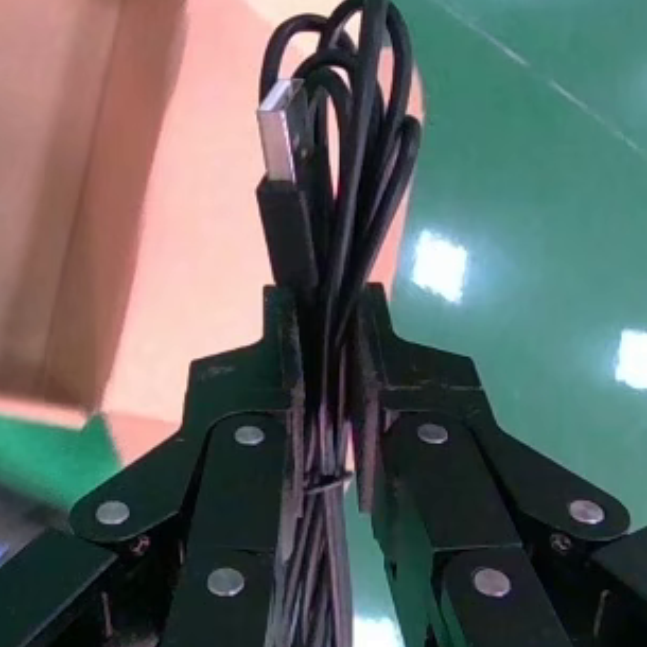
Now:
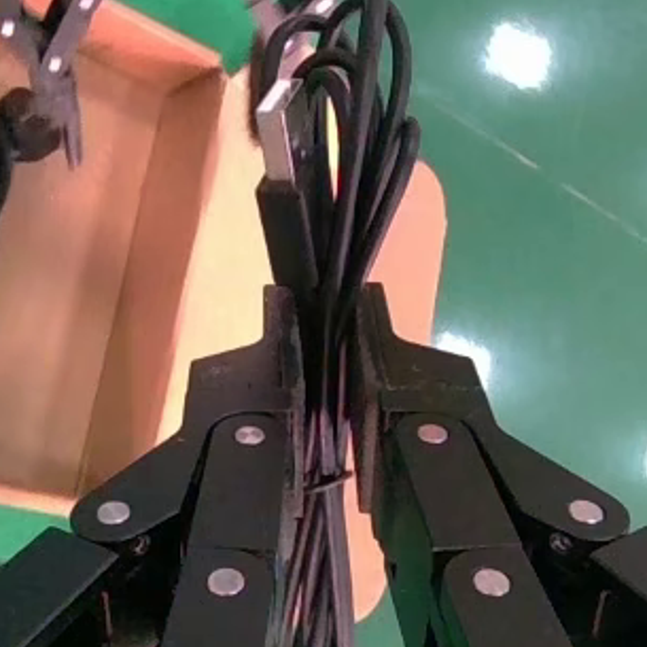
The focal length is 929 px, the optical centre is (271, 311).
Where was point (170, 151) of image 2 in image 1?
[133, 37]
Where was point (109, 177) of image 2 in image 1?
[68, 63]
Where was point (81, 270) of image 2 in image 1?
[40, 163]
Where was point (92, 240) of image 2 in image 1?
[51, 131]
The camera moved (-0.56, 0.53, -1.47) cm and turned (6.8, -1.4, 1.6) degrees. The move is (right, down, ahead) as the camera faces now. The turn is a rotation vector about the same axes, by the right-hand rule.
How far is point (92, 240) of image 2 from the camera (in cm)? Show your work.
Same point in image 1: (51, 131)
Lens distortion: small
Without the rotation = (51, 131) rotated by (-6.8, 1.4, -1.6) degrees = (75, 250)
Shift in x = 75 − 92 = -17 px
Pixels from centre = 75 − 271 = -196 px
Depth = (focal length × move right − pixels from centre × move ahead) ÷ shift = (929 × (-0.56) − (-196) × (-1.47)) ÷ (-17) = (-520.24 − 288.12) ÷ (-17) = -808.36 ÷ (-17) = 47.6 cm
